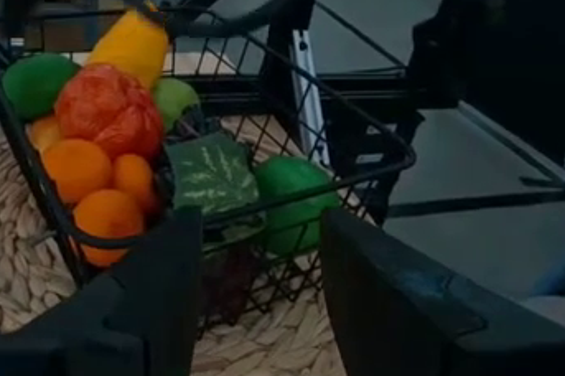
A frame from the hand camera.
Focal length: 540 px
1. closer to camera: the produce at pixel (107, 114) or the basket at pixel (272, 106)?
produce
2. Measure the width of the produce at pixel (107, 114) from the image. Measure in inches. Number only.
2.8
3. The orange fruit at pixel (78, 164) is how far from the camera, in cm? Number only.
32.2
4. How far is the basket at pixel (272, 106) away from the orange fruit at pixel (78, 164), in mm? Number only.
359
